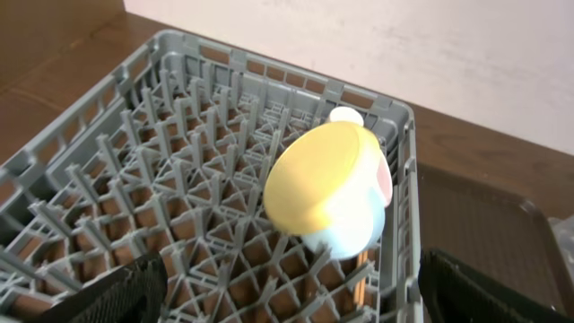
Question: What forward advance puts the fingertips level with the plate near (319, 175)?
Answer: 9.9 in

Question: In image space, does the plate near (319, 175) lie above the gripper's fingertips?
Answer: yes

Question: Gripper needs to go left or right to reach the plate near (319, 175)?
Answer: right

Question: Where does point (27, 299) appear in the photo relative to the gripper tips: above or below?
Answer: below

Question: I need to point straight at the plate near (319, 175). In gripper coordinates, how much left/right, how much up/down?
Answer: 1.5 in to the right, 4.1 in down

